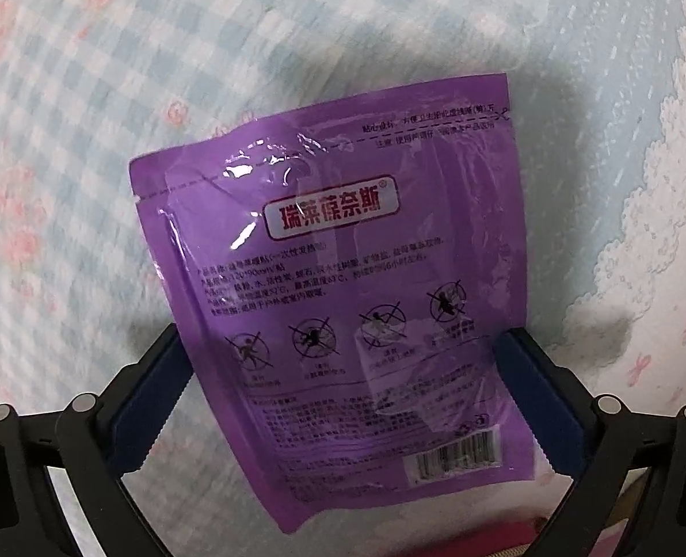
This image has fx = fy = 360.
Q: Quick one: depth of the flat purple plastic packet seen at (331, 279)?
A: 3.5 inches
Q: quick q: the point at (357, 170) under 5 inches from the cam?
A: yes
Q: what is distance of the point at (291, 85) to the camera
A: 3.4 inches
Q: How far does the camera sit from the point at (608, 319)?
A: 4.0 inches
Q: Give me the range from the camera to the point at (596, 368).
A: 4.2 inches
